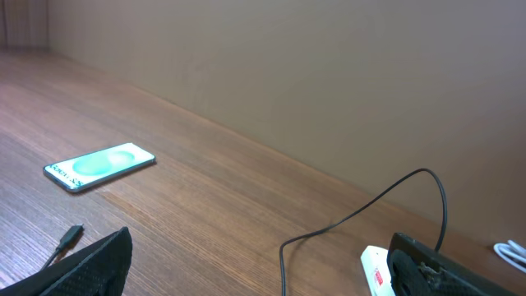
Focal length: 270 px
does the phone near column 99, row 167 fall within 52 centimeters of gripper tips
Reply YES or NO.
YES
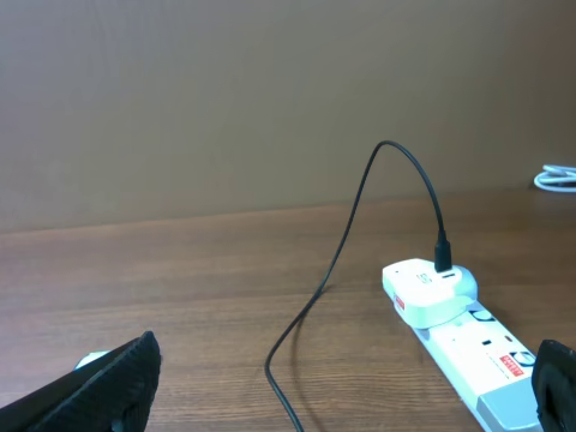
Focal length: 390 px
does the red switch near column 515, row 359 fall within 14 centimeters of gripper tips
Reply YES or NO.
NO
